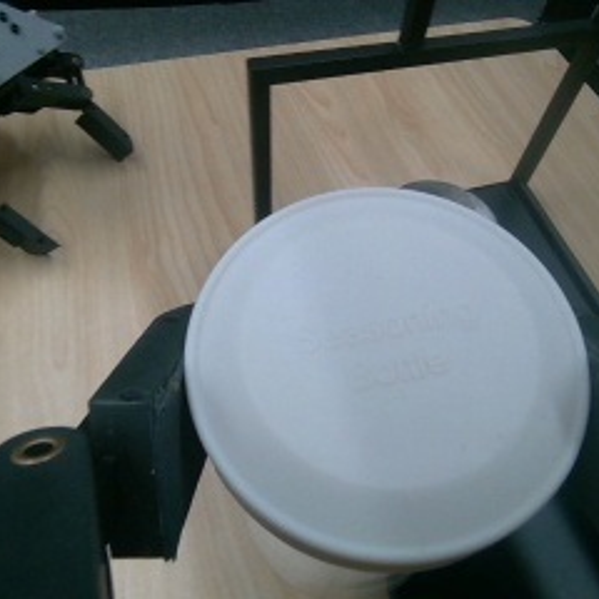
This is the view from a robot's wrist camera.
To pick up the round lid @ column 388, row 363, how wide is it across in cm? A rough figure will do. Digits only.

6

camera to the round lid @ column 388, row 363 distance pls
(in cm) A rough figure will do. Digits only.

8

